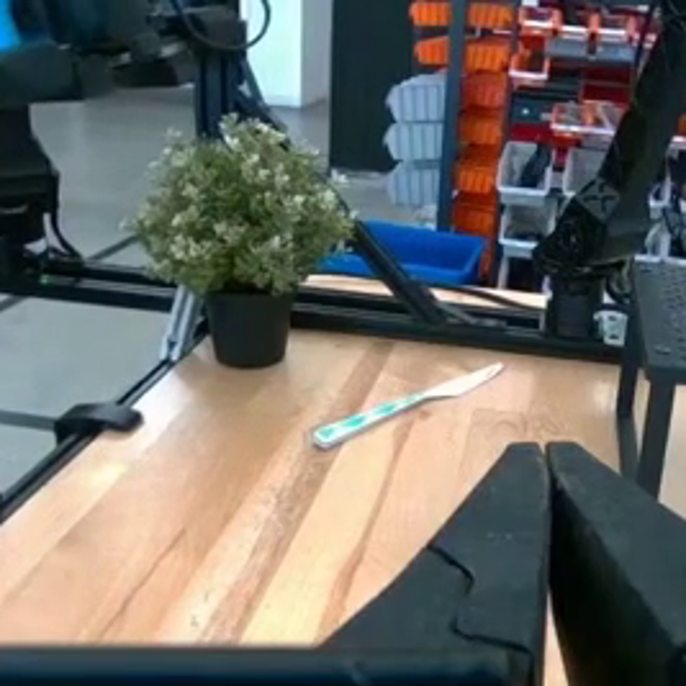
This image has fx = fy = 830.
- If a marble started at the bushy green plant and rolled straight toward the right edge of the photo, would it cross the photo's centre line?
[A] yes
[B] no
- [A]
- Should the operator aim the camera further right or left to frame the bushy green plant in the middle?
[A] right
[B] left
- [B]
